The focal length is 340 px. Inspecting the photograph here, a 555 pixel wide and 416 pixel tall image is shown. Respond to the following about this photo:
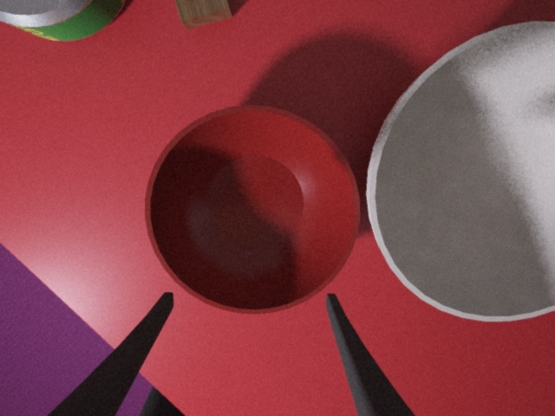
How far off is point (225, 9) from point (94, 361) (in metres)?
1.093

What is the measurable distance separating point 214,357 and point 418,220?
0.564 ft

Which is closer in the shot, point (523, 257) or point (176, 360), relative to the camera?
point (523, 257)

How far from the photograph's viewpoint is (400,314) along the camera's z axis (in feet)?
0.790

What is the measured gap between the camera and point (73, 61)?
20.0 cm

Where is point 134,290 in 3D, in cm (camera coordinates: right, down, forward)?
(-9.8, 5.7, 23.3)

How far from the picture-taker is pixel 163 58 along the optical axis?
0.201 metres

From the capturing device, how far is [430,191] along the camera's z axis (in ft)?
0.713

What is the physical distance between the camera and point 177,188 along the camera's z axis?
198mm

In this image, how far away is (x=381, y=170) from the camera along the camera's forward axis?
0.196m

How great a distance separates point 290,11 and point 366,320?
20.7 cm

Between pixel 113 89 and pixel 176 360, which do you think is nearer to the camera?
pixel 113 89

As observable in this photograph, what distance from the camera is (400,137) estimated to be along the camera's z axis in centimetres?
20.0

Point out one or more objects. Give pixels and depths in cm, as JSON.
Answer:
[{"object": "bowl", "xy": [252, 209], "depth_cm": 21.8}]

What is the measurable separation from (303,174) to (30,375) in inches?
46.71

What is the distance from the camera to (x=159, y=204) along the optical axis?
188mm

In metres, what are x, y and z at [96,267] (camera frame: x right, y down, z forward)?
(-0.122, 0.040, 0.229)

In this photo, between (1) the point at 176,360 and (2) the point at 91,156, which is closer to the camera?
(2) the point at 91,156
